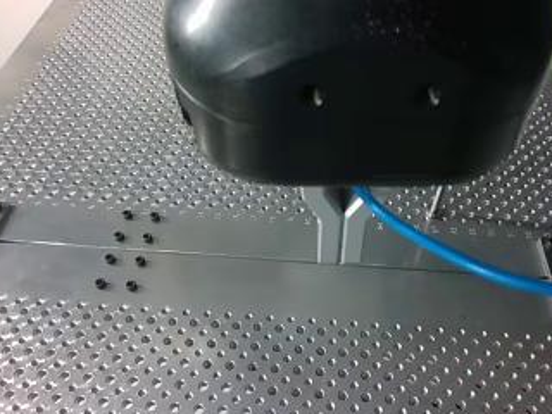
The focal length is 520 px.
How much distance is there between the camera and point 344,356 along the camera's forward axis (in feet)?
1.529

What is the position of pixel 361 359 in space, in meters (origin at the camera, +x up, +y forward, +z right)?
(-0.137, 0.463, 0.076)

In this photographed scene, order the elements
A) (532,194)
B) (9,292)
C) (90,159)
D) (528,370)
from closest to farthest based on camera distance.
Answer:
(528,370), (9,292), (532,194), (90,159)

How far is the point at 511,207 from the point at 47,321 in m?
0.497

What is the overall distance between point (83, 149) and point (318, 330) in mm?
373

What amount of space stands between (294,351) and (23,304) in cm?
26.1

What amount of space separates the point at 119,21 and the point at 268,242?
509mm

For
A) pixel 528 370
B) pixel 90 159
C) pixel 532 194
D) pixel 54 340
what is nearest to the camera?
pixel 528 370

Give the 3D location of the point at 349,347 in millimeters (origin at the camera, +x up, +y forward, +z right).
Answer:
(-128, 472, 67)

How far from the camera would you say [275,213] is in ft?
1.914

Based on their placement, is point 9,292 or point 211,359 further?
point 9,292

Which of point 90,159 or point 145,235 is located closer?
point 145,235

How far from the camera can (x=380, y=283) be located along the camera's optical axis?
1.701 ft

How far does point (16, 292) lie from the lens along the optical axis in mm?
519

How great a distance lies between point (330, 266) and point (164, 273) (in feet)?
0.548

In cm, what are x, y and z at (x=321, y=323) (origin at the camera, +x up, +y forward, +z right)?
(-11.0, 48.9, 4.3)

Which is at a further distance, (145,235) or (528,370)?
(145,235)

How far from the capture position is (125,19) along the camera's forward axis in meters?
0.865

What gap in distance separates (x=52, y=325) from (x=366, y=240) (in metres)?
0.318

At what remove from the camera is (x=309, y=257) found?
541mm

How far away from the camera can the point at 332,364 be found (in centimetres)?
46.1

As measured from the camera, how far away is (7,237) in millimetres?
565

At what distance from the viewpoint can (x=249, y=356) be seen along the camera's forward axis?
468 millimetres
